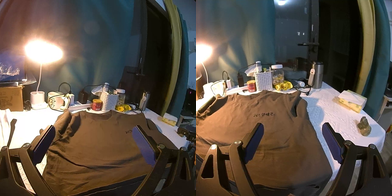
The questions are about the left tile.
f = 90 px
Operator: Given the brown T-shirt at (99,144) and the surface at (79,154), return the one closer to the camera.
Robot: The surface at (79,154).
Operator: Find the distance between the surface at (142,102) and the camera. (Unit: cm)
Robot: 66.5 cm.
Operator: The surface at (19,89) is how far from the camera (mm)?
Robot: 309 mm.
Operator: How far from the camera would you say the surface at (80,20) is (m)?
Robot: 0.368 m.
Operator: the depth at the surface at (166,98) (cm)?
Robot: 86.0 cm.
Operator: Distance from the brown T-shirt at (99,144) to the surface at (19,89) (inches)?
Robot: 16.1 in.
